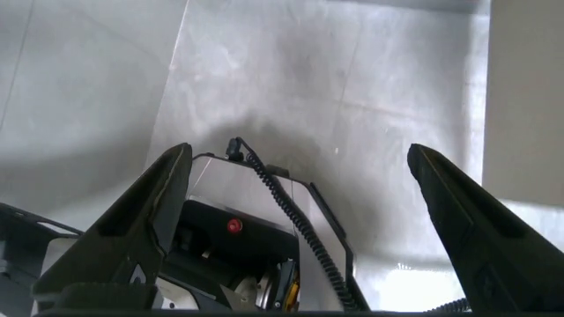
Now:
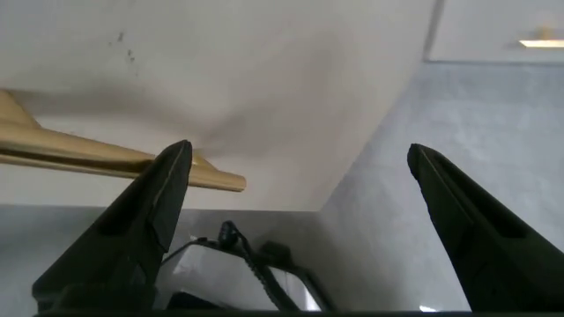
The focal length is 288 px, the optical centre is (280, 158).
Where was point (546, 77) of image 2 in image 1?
out of view
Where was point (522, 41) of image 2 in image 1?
out of view
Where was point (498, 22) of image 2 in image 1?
out of view
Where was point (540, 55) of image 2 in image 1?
out of view
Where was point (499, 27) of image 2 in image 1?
out of view
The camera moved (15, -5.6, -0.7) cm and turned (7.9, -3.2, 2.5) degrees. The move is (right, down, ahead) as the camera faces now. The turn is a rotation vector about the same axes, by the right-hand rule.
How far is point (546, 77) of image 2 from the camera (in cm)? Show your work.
Match in image 1: out of view, so can't triangulate
Depth: about 59.7 cm
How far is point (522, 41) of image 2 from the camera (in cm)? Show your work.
Match in image 1: out of view, so can't triangulate
Depth: about 46.8 cm
